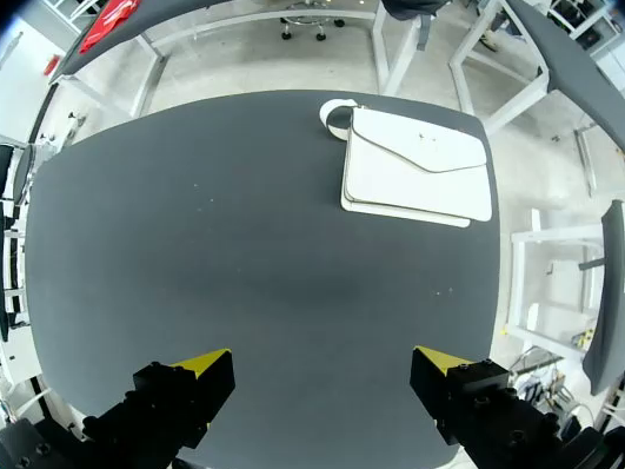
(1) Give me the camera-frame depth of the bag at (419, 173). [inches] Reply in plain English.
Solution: From the lens, the bag at (419, 173) is about 10.7 inches away.
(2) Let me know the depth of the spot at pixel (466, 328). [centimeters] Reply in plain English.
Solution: The estimated depth of the spot at pixel (466, 328) from the camera is 31.1 centimeters.
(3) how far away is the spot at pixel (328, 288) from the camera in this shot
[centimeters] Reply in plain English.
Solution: The estimated depth of the spot at pixel (328, 288) from the camera is 32.5 centimeters.
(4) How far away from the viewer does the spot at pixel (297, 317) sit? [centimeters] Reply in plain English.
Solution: The camera is separated from the spot at pixel (297, 317) by 32.2 centimeters.
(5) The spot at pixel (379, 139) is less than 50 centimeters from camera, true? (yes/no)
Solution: Yes
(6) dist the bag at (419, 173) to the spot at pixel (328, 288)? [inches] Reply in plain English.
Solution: The distance of the bag at (419, 173) from the spot at pixel (328, 288) is about 7.3 inches.
